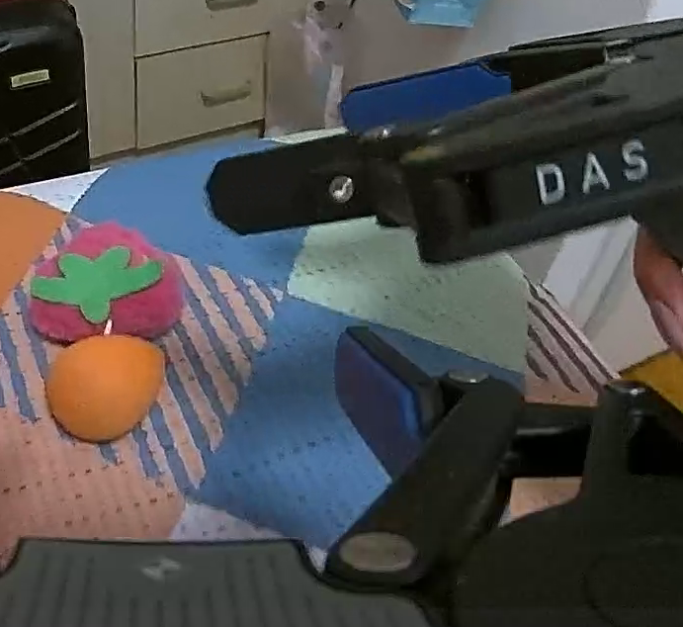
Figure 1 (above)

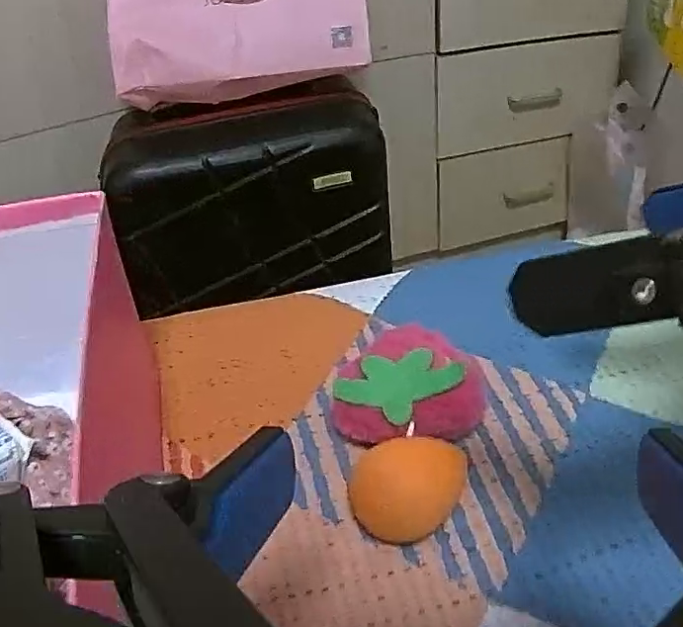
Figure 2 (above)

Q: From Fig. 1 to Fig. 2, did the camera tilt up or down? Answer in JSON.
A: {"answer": "up"}
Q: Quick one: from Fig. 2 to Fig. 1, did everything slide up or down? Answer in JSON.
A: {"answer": "up"}
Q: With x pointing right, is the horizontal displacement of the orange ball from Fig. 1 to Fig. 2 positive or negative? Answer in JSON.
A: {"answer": "positive"}
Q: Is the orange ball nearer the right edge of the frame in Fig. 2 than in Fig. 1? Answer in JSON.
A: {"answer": "yes"}
